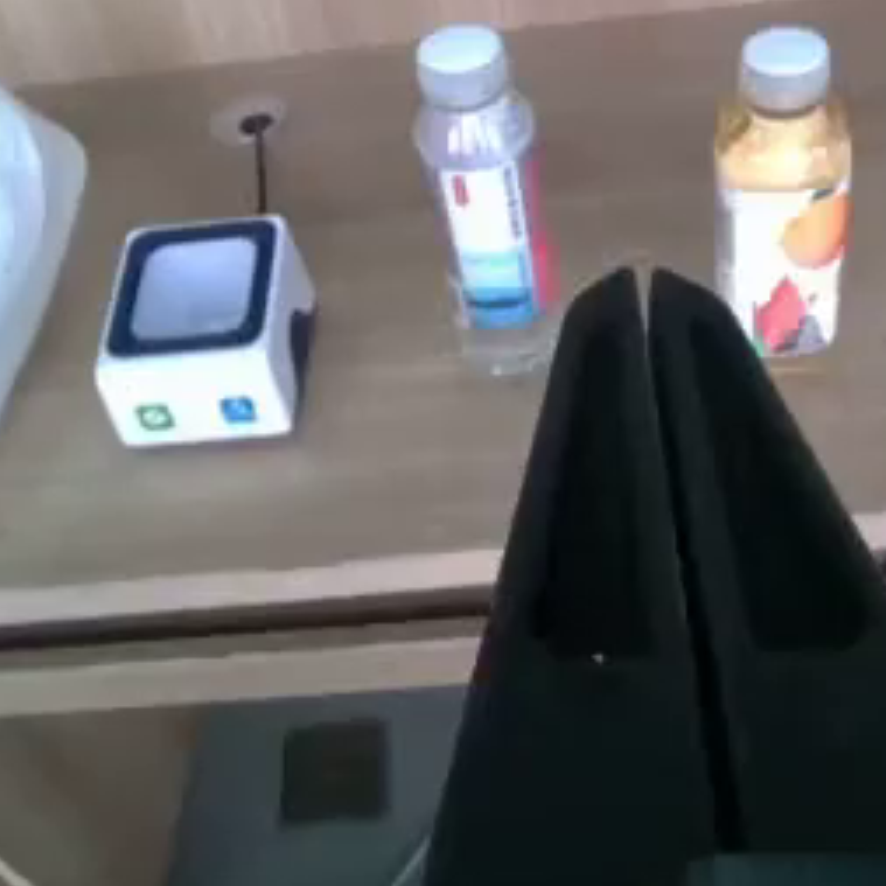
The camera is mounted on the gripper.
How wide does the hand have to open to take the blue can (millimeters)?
I don't see a blue can.
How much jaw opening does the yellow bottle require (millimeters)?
Something like 64 mm.
